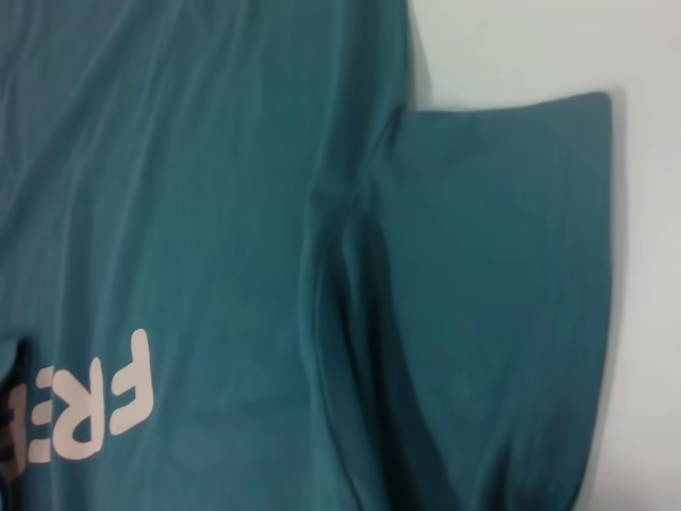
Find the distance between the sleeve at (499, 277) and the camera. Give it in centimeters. Close to 21.8cm.
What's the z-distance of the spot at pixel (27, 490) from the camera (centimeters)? I'd estimate 35.0cm.
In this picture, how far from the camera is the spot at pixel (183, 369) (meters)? About 0.297m from the camera.
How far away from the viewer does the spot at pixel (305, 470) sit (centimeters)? It's roughly 24.1cm from the lens.
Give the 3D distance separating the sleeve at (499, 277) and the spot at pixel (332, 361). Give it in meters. Roughly 0.068m.
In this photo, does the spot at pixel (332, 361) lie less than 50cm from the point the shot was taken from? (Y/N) Y
